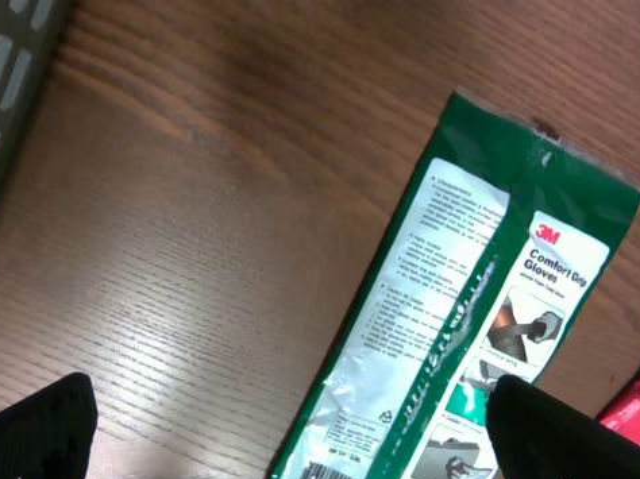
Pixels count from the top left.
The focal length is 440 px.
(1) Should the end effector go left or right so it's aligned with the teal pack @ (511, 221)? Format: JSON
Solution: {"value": "right"}
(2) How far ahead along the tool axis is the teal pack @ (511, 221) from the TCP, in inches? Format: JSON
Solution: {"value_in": 6.5}
